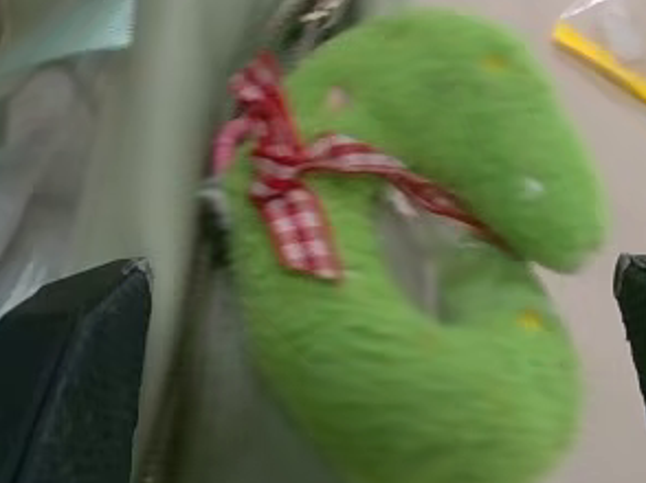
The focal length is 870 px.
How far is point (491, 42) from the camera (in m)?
0.116
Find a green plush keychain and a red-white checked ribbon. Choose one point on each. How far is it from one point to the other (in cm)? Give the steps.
Green plush keychain: at (442, 411), depth ~ 9.7 cm
Red-white checked ribbon: at (293, 211), depth ~ 11.1 cm
Gap across the image ~ 2.8 cm
Depth gap = 11.1 - 9.7 = 1.4 cm
Straight-line distance = sqrt(gap across the image**2 + depth gap**2) = sqrt(2.8**2 + 1.4**2) = 3.1 cm
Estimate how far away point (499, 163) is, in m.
0.108
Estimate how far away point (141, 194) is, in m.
0.117
